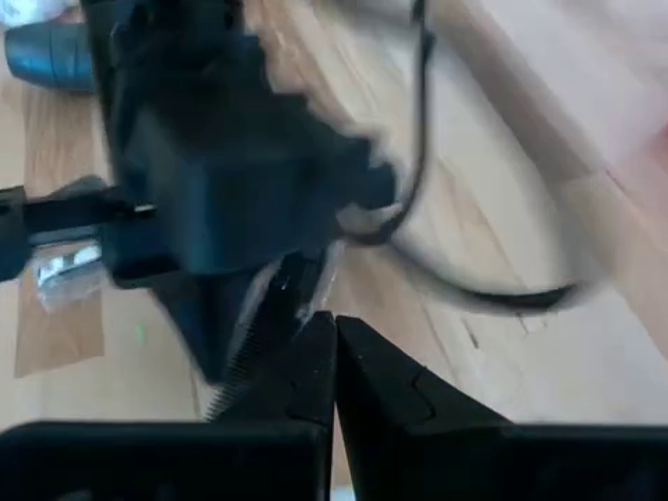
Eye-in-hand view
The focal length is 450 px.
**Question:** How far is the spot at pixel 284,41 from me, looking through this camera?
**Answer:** 34.3 cm.

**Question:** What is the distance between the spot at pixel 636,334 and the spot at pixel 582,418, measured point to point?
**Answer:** 5.4 cm.

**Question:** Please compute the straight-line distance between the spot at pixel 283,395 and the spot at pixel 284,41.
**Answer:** 33.3 cm.

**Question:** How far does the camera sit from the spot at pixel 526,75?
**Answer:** 32.6 cm.

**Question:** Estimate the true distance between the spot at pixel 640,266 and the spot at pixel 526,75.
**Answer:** 15.1 cm.

